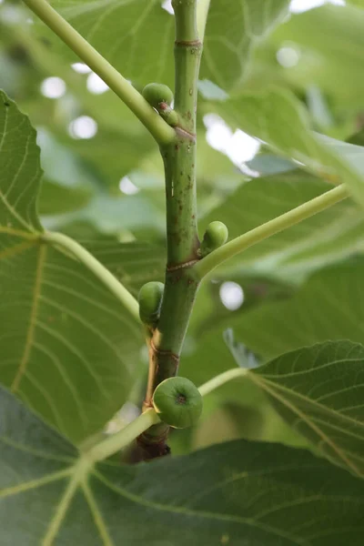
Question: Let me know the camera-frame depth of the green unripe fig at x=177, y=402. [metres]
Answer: Around 0.397 m.

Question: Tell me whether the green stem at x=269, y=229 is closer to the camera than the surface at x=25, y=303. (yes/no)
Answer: Yes.

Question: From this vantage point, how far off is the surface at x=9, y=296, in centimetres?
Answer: Around 53.2 cm.

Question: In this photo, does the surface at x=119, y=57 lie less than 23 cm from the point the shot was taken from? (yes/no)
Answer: No.

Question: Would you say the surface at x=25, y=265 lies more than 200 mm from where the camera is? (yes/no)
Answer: Yes.

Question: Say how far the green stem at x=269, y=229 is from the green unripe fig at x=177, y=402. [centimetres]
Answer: Around 7.6 cm.

